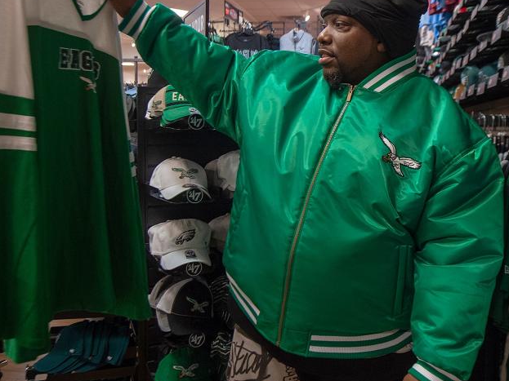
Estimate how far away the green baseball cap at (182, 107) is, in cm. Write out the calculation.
Edges: (160, 120), (203, 120)
Actual span ≈ 17.6 cm
Span in pixels = 203 - 160 = 43 px
Focal length ≈ 430 px
Depth = focal length * actual span / span in pixels = 430 * 17.6 / 43 = 176.0 cm
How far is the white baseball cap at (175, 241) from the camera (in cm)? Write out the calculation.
Edges: (148, 244), (210, 244)
Actual span ≈ 26.2 cm
Span in pixels = 210 - 148 = 62 px
Depth = focal length * actual span / span in pixels = 430 * 26.2 / 62 = 181.7 cm
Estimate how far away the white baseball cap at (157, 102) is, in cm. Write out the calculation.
Edges: (166, 86), (146, 118)
Actual span ≈ 16.1 cm
Span in pixels = sqrt((166 - 146)^2 + (118 - 86)^2) = 38 px
Depth = focal length * actual span / span in pixels = 430 * 16.1 / 38 = 182.2 cm
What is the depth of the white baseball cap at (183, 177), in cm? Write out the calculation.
Edges: (149, 182), (208, 182)
Actual span ≈ 25.0 cm
Span in pixels = 208 - 149 = 59 px
Depth = focal length * actual span / span in pixels = 430 * 25.0 / 59 = 182.2 cm
